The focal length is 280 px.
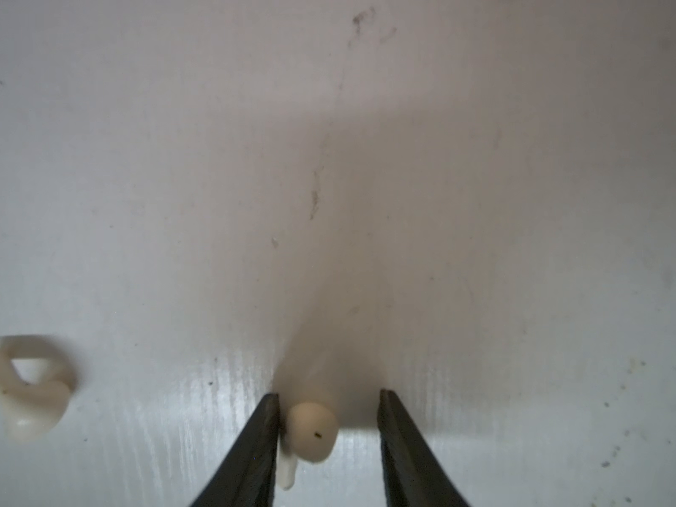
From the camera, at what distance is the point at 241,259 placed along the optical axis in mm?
90

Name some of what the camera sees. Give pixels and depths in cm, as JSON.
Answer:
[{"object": "white earbud", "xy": [312, 432], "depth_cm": 9.9}]

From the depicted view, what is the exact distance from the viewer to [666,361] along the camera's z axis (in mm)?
100

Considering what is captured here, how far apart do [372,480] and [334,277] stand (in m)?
0.07

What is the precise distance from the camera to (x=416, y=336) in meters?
0.10

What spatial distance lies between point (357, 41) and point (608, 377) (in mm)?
132

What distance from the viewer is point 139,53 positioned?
80 mm

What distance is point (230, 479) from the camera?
0.06 m

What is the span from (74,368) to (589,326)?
0.17m

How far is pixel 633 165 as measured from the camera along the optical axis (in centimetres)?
9.0

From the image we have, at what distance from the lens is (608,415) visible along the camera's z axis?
10.2 cm

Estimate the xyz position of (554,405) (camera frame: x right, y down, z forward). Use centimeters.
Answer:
(7.4, 4.9, 10.2)

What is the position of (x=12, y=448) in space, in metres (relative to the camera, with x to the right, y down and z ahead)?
(-0.111, 0.062, 0.096)

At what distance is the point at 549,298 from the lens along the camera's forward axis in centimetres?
9.6

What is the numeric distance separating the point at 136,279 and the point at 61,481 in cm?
7.4
